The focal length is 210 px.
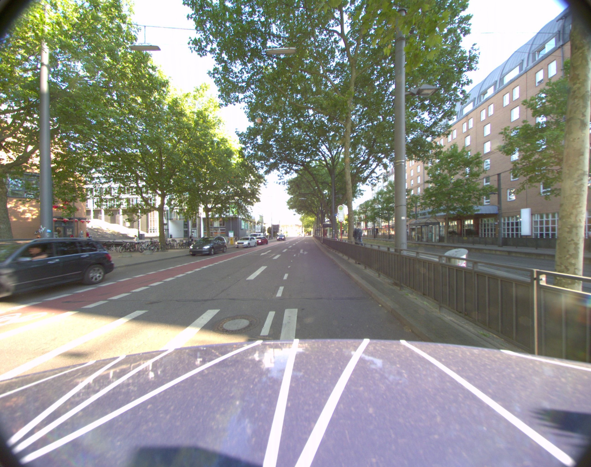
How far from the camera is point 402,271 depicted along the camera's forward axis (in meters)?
4.81

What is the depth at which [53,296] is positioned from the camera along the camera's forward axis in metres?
6.41

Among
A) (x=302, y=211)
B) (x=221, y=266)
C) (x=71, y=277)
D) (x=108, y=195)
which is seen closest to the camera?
(x=71, y=277)

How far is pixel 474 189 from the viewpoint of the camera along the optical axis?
72.4 feet

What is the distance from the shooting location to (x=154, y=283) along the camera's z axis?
25.3ft

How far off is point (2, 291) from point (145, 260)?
382 inches

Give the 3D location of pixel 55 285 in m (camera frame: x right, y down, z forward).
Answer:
(-7.03, 1.45, 6.06)

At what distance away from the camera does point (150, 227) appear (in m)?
62.0

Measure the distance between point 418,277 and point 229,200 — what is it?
32944mm

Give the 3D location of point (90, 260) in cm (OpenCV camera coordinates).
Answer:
(-709, 86, 712)

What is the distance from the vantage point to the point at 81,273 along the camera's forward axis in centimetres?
668

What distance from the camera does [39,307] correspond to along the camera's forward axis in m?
5.36

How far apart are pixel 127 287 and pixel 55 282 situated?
167cm

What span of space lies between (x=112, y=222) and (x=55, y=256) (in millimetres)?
73767

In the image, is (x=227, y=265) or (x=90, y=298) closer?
(x=90, y=298)

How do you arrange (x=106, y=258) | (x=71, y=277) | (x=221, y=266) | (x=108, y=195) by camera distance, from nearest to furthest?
(x=71, y=277) → (x=106, y=258) → (x=221, y=266) → (x=108, y=195)

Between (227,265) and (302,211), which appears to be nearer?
(227,265)

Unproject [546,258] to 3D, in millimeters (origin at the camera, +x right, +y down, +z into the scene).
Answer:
(13915, 1290, 11569)

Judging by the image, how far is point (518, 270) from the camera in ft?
30.3

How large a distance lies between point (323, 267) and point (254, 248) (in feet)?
54.6

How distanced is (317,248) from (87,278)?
1802cm

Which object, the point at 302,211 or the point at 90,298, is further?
the point at 302,211

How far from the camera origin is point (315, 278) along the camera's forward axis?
25.4ft
